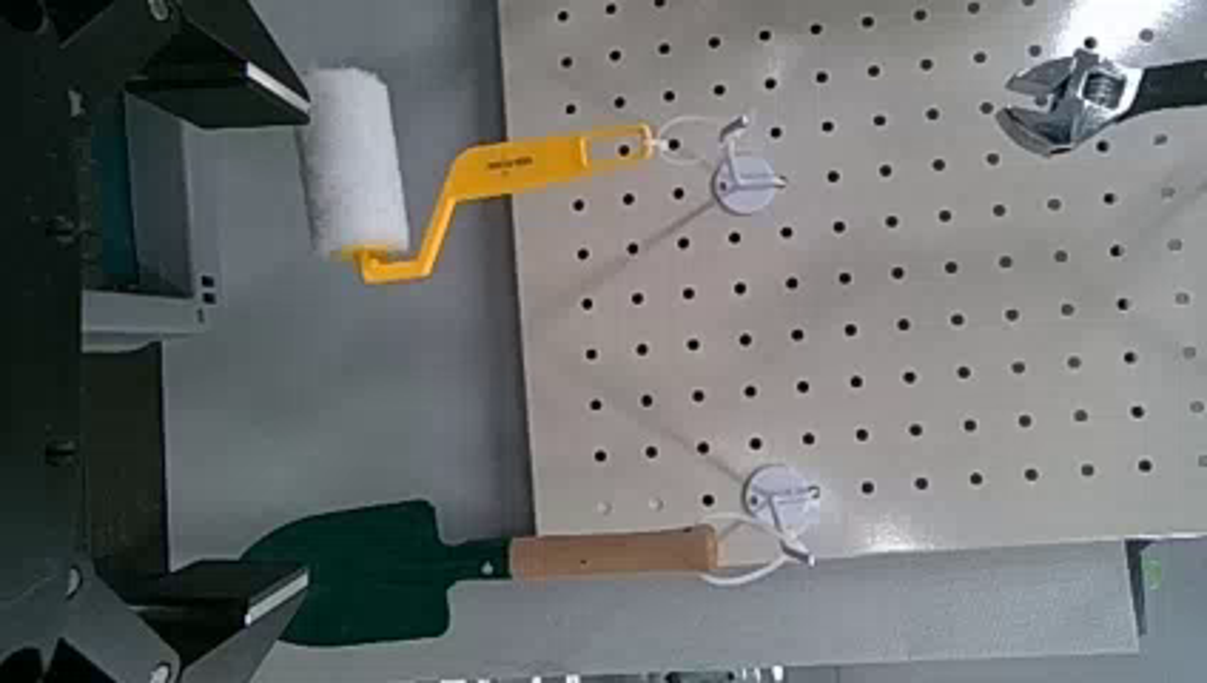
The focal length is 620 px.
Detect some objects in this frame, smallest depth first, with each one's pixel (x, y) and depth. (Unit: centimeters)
adjustable wrench: [1083, 95]; 24.0 cm
yellow paint roller: [357, 206]; 26.2 cm
white pegboard: [957, 334]; 33.5 cm

